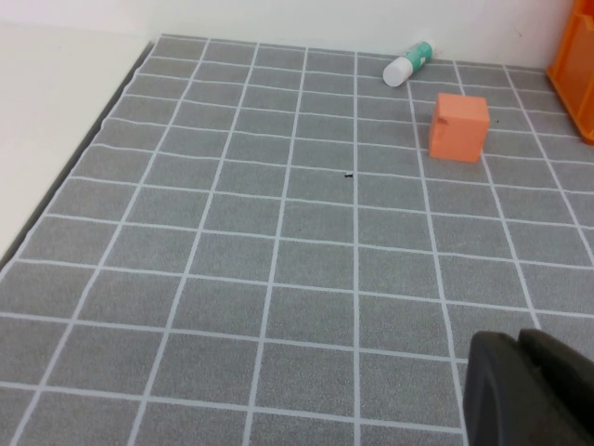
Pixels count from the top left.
Q1. At what distance from the camera does the spot at column 179, row 14 appear, in mm? Reply in plain English.
A1. From the viewpoint of this photo, the spot at column 179, row 14 is 561 mm away.

Q2. Tell me the distance from the viewpoint to the spot at column 92, row 159. [mm] Reply in plain English.
A2. The distance between the lens and the spot at column 92, row 159 is 401 mm.

Q3. Could you tell me how far apart the spot at column 92, row 159 and the spot at column 374, row 356 really are, in mm? Reply in plain English.
A3. A straight line from the spot at column 92, row 159 to the spot at column 374, row 356 would be 246 mm long.

Q4. Can you tell if the spot at column 374, row 356 is closer to the camera than the spot at column 356, row 69?
A4. Yes.

Q5. Camera-to-spot at column 168, row 75 range, in mm? Reply in plain English.
A5. From the viewpoint of this photo, the spot at column 168, row 75 is 502 mm away.

Q6. Estimate how far from the lens the spot at column 568, row 265 is. [mm] Reply in plain English.
A6. From the lens, the spot at column 568, row 265 is about 344 mm away.

Q7. Give the 3D distance separating the spot at column 484, row 190 and the spot at column 356, row 69. [mm] Reply in plain English.
A7. From the spot at column 484, row 190 to the spot at column 356, row 69 it is 200 mm.

